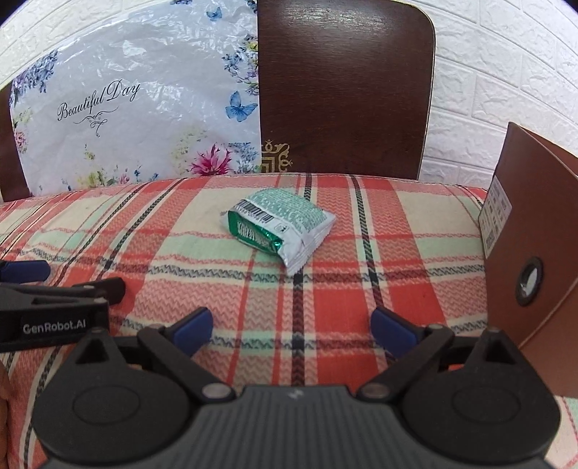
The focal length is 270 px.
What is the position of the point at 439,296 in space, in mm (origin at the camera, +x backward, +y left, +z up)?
(-154, -93, -33)

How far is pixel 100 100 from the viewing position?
24.8 cm

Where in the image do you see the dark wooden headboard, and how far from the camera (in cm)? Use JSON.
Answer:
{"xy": [347, 87], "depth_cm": 26.0}

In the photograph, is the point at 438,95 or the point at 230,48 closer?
the point at 230,48

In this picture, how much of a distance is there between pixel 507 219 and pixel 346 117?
20.6 cm

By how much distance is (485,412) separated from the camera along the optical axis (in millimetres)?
39

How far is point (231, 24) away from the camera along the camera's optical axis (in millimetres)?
216

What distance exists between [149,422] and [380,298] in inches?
5.56

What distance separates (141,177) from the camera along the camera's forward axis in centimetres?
31.7

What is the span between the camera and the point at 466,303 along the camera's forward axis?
14.7 cm

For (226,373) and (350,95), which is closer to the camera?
(226,373)

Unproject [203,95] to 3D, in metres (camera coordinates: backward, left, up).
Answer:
(-0.262, 0.104, 0.171)

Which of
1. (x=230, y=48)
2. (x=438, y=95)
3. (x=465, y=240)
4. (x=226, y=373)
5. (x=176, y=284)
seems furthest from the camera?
(x=438, y=95)

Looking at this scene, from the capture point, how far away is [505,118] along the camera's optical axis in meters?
0.286

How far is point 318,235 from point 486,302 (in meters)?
0.130

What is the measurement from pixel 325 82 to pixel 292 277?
0.221m

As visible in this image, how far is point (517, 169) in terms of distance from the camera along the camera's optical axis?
137mm

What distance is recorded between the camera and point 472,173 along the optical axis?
0.342m
